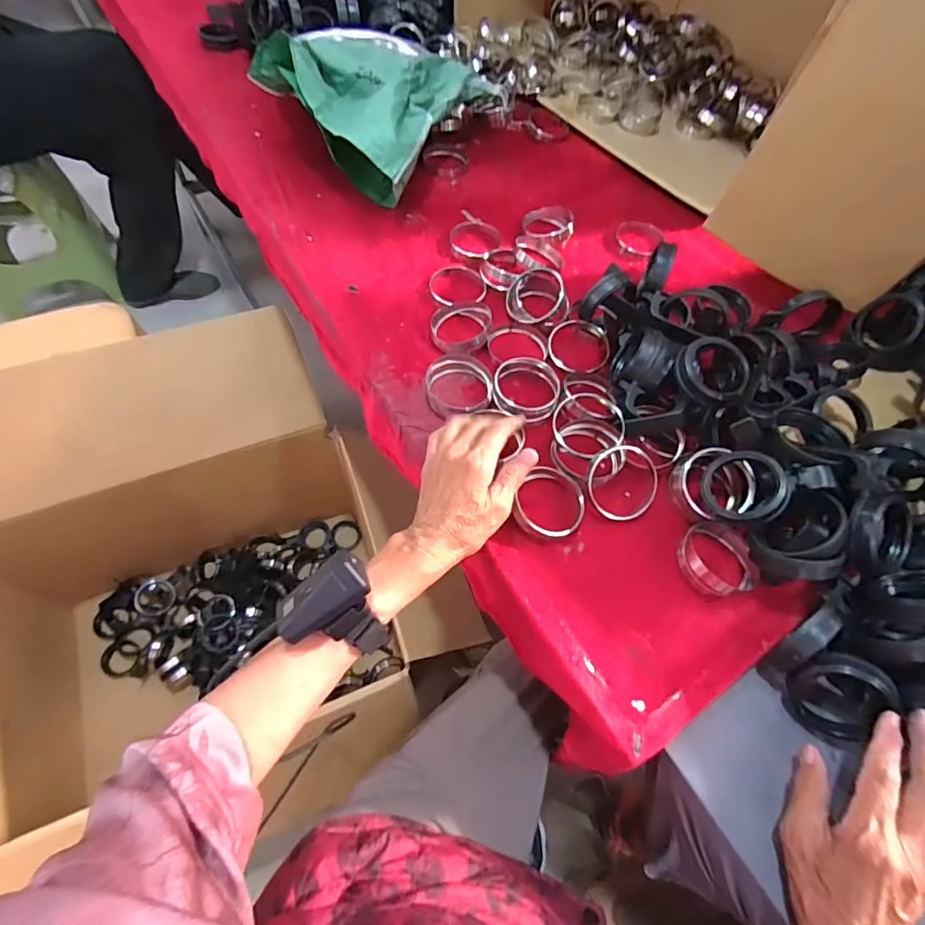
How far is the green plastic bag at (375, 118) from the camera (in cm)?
72.1
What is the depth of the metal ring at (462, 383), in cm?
53.3
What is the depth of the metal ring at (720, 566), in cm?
45.9
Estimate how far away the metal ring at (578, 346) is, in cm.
57.5
